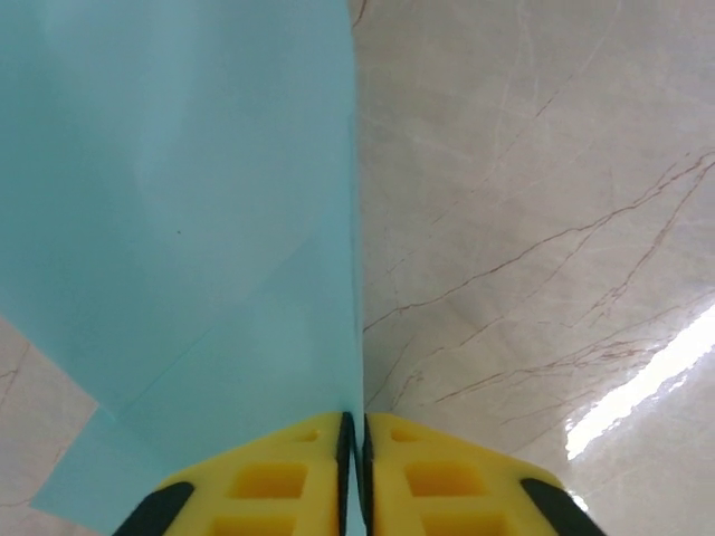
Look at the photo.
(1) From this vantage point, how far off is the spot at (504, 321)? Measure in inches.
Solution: Estimated at 4.0 in.
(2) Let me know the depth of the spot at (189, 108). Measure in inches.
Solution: The camera is 4.3 in from the spot at (189, 108).
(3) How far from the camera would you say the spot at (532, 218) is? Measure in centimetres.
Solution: I'd estimate 9.8 cm.
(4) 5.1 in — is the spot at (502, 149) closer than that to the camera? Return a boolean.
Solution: True
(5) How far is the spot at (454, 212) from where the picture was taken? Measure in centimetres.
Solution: Its depth is about 10.2 cm.
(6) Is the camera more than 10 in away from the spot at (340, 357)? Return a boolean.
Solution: False
